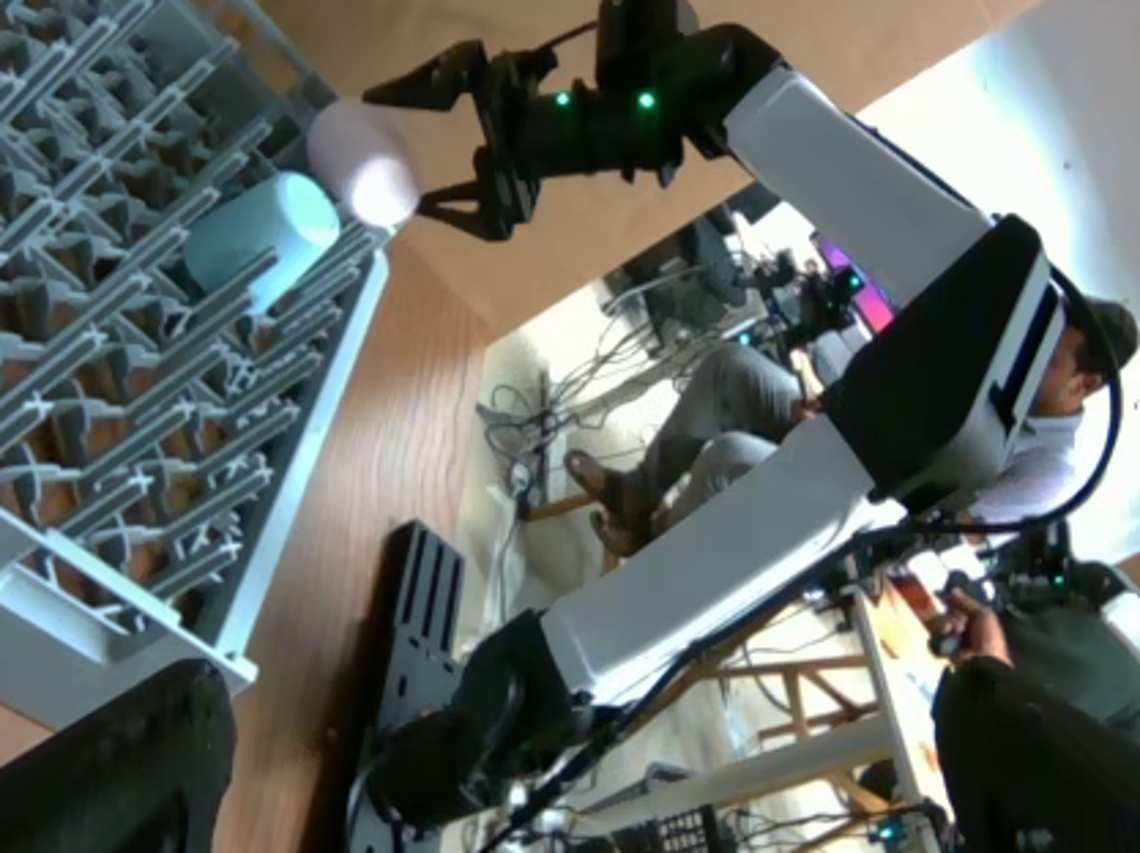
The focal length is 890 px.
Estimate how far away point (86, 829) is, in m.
0.07
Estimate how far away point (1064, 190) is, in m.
3.76
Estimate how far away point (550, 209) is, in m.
0.91
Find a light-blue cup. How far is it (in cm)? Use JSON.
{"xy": [282, 220], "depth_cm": 57.2}
